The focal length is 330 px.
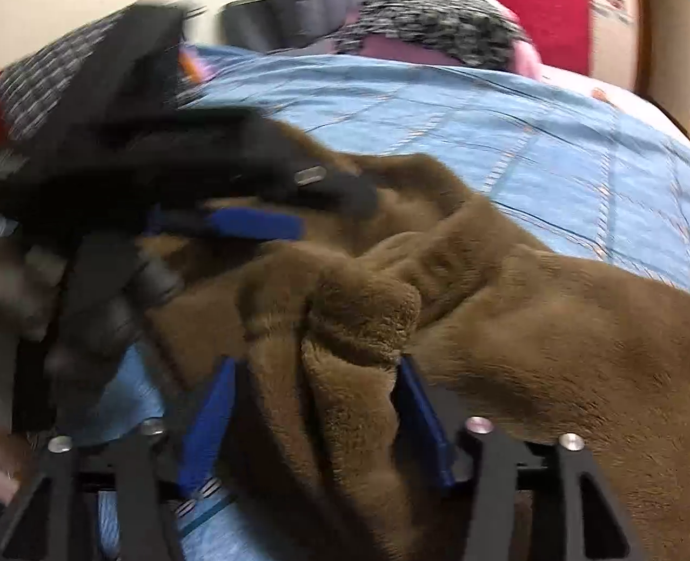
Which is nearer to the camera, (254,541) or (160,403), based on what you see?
(254,541)

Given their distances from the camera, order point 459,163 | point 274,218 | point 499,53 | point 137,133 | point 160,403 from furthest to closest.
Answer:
point 499,53 → point 459,163 → point 274,218 → point 160,403 → point 137,133

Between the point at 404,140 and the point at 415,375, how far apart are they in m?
0.36

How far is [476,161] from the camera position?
13.71 inches

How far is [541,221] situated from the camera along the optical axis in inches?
10.54

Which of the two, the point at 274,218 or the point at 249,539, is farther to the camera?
the point at 274,218

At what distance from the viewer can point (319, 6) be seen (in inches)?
45.12

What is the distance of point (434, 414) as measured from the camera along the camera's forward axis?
8.4 cm

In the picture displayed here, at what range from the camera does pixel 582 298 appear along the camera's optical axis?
129 millimetres

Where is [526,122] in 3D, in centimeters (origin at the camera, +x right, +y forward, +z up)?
(29.0, 42.1, 24.2)

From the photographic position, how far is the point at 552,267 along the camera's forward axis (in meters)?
0.14

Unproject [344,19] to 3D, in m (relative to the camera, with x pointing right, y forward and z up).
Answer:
(0.036, 1.345, 1.363)

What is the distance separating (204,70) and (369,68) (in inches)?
20.81

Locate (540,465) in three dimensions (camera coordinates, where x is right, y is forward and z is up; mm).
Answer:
(50, 63, -45)

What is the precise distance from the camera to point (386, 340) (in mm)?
112

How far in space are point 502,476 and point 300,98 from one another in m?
0.64

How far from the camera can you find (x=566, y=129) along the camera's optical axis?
40.1 centimetres

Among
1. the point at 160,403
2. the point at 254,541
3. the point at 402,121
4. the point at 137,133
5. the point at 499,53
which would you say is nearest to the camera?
the point at 137,133

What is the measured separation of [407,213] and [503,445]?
19.0 centimetres

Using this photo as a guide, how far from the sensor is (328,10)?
1.22 metres

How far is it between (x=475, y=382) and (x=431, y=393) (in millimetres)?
41

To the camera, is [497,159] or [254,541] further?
[497,159]

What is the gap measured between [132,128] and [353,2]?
1928mm
